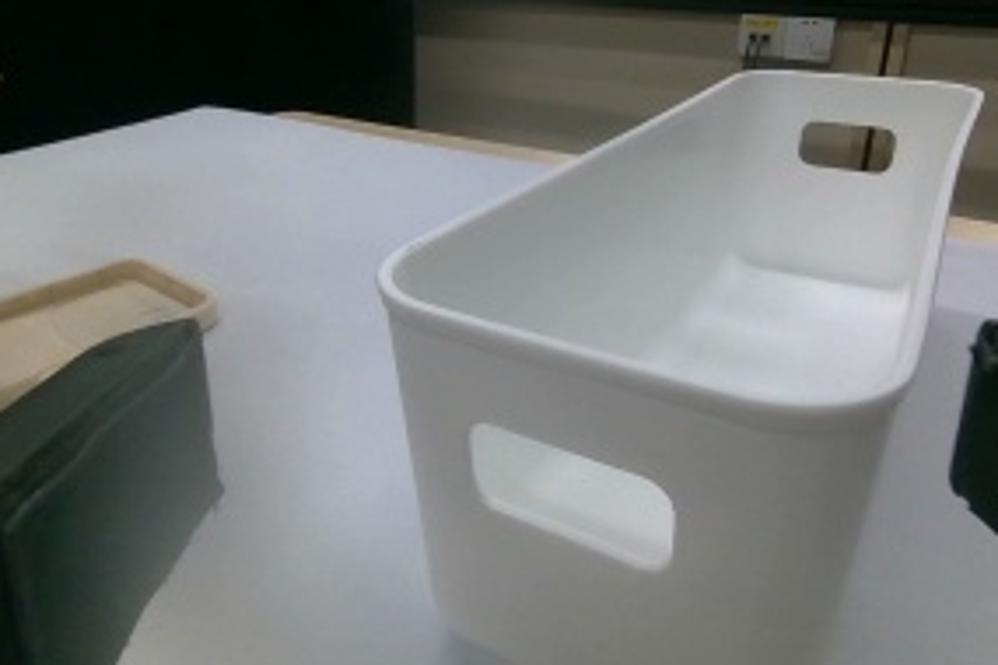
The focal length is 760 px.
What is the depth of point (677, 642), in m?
0.139
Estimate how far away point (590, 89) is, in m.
1.682
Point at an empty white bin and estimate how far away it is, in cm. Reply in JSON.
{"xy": [681, 348], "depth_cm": 30.7}
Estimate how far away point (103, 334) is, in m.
0.329
